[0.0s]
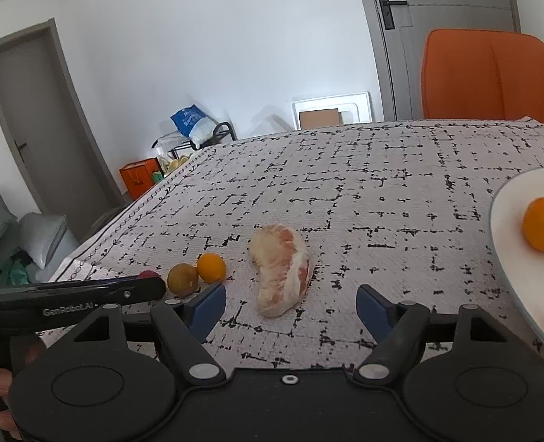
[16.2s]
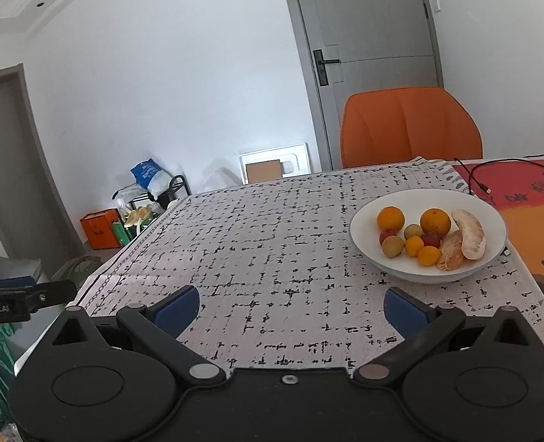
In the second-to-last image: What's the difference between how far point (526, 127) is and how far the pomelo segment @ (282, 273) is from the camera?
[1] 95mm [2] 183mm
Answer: 1
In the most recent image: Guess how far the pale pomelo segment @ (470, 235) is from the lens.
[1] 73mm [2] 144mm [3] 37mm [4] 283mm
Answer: 4
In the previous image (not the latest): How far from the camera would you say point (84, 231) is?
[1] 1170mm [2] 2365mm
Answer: 2
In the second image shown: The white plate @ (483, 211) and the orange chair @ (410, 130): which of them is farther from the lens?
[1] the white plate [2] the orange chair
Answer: 2
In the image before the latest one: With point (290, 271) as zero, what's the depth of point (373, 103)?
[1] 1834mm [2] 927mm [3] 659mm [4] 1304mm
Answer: 4
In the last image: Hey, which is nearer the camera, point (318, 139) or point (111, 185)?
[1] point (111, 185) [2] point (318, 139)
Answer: 2
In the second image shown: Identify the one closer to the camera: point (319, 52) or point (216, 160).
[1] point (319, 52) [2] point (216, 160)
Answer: 1
